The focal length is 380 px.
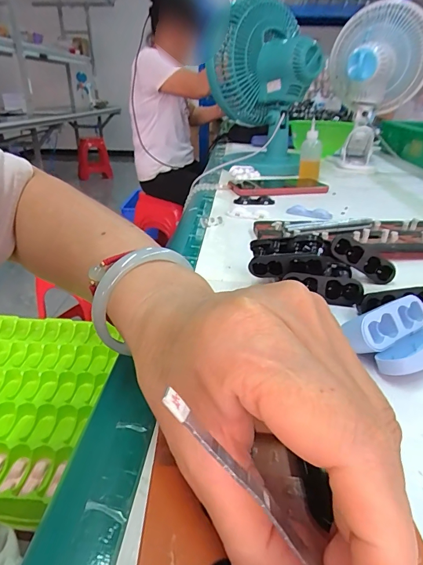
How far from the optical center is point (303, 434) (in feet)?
0.289

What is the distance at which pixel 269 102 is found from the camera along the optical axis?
2.600 ft

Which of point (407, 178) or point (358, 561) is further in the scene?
point (407, 178)

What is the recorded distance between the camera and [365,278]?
0.334 meters

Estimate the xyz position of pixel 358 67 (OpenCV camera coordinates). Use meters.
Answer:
(0.311, -0.453, 0.800)

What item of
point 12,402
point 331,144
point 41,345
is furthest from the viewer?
point 331,144

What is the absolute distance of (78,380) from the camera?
0.650m

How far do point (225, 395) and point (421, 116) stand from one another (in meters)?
1.563

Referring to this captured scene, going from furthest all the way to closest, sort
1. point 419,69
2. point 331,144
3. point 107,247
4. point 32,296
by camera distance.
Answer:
1. point 32,296
2. point 331,144
3. point 419,69
4. point 107,247

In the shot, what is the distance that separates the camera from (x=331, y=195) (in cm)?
64.3

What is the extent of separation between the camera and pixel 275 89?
30.29 inches

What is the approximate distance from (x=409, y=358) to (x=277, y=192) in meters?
0.454

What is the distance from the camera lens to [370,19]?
0.887m

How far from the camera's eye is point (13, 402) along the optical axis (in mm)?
586

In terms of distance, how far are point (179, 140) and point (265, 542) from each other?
189.4cm

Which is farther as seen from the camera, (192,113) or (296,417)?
(192,113)

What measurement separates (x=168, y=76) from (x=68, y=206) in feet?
4.689

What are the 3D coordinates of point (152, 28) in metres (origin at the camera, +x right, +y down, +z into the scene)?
(-0.235, -1.012, 1.514)

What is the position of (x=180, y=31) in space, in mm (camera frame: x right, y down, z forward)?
(-108, -872, 1319)

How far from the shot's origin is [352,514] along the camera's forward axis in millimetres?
84

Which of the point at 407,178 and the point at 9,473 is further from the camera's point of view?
the point at 407,178

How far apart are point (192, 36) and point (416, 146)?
2.652 feet

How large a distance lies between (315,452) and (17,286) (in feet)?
6.780
